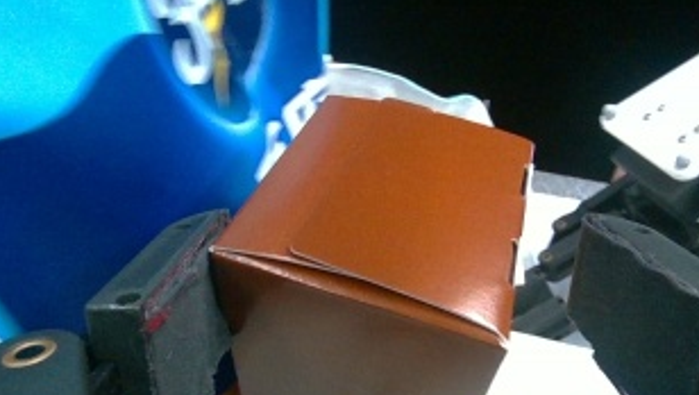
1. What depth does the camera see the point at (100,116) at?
Judging by eye, the point at (100,116) is 3.4 inches from the camera.
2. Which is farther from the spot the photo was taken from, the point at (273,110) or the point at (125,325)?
Looking at the point at (273,110) and the point at (125,325), the one further back is the point at (273,110).
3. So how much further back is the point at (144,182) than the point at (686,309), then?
Behind the point at (686,309), at a greater camera distance, sits the point at (144,182), by 1.1 inches.
